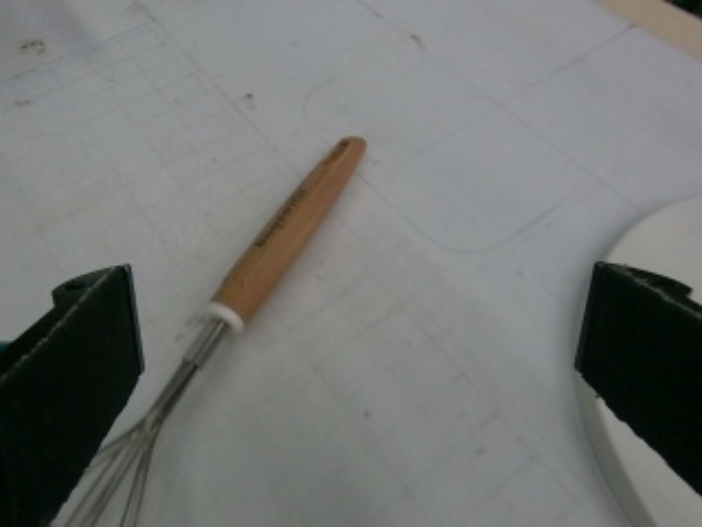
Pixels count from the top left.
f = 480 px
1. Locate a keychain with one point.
There isn't a keychain in this view.
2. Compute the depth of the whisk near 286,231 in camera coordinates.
211 mm
